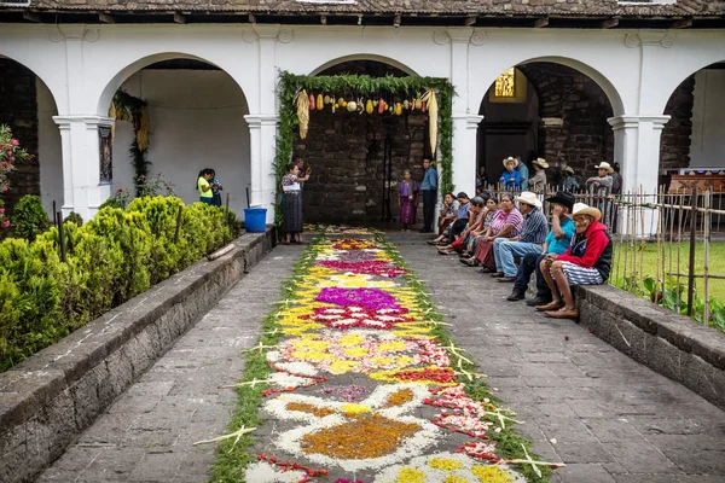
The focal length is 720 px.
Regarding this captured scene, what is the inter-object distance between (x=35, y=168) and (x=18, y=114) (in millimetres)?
1324

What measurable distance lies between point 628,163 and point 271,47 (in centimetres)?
748

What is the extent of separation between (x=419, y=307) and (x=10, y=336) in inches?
173

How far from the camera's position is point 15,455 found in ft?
10.5

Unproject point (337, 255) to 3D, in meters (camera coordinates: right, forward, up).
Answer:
(-0.40, 11.78, -0.23)

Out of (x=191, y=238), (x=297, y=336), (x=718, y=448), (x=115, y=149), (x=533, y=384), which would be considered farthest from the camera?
(x=115, y=149)

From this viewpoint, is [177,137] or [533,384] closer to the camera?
[533,384]

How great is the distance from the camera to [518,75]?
2205cm

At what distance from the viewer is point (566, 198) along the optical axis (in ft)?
24.9

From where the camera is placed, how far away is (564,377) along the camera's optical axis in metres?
5.08

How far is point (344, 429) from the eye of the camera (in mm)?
3988

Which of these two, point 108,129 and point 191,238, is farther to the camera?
point 108,129

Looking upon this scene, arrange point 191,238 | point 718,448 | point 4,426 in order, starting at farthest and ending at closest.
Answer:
point 191,238 > point 718,448 > point 4,426

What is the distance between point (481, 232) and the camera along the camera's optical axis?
11.0 m

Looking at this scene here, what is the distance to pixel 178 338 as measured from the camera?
610cm

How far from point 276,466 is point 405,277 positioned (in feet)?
20.2

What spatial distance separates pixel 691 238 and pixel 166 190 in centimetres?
1443

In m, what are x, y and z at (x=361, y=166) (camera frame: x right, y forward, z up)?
(-0.02, 19.25, 2.01)

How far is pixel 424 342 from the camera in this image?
19.6ft

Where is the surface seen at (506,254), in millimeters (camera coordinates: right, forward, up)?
(1859, 9297, -163)

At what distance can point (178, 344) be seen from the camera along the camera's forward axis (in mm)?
5898

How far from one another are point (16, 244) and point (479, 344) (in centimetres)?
356

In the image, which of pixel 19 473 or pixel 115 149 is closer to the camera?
pixel 19 473
